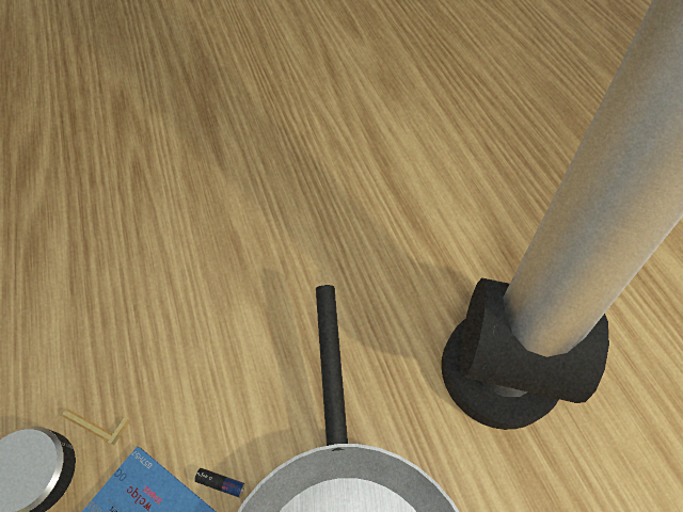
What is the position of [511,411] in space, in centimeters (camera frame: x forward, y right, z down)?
(49.6, 17.9, 16.3)

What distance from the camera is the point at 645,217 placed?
0.287m

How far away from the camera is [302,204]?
0.680 meters

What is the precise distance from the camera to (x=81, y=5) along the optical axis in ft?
3.062

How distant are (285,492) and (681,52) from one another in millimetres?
470

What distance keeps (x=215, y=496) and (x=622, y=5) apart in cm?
110.8

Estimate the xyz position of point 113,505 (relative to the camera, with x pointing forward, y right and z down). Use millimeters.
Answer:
(473, -229, 250)

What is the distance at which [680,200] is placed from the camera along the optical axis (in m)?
0.278

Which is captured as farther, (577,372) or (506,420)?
(506,420)

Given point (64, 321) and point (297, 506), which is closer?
point (297, 506)

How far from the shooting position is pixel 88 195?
0.688 m

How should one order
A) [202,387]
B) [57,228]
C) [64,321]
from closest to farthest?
[202,387], [64,321], [57,228]

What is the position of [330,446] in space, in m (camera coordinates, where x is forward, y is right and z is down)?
(0.468, -0.011, 0.189)

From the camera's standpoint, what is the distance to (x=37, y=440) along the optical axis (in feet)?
1.577

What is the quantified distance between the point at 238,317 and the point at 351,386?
165mm

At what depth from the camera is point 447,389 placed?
1.758 feet

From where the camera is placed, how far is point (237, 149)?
2.410ft

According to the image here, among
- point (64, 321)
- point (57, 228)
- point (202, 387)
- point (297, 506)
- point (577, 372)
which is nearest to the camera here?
point (577, 372)

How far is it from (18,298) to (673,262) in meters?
0.858

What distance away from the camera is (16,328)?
58.1 cm

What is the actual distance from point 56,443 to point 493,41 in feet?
2.997

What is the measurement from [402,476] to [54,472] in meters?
0.344
